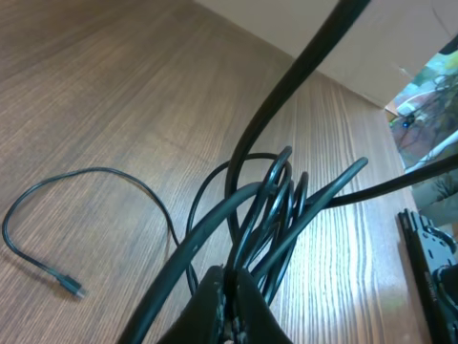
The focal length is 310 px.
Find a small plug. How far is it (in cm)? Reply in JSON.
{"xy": [69, 282], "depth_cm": 26.4}
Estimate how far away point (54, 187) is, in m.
0.31
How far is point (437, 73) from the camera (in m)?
2.06
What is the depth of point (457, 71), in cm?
200.7
